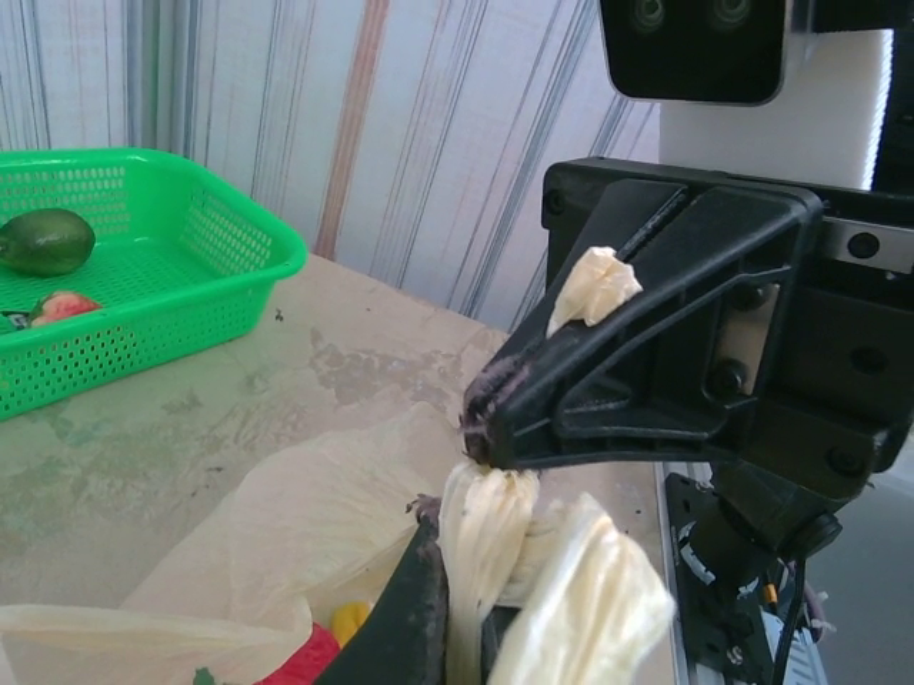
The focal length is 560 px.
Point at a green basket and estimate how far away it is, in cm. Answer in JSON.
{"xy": [189, 260], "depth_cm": 61.6}
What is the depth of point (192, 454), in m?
0.43
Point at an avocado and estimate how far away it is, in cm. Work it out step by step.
Pixel: (43, 241)
Opposite edges: (47, 209), (47, 276)
Apparent size = 276 - 209 = 67 px
Actual size ≈ 6.2 cm
Depth = focal length × actual size / apparent size = 560 × 6.2 / 67 = 51.8 cm
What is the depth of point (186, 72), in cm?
71.0
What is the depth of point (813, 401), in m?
0.13
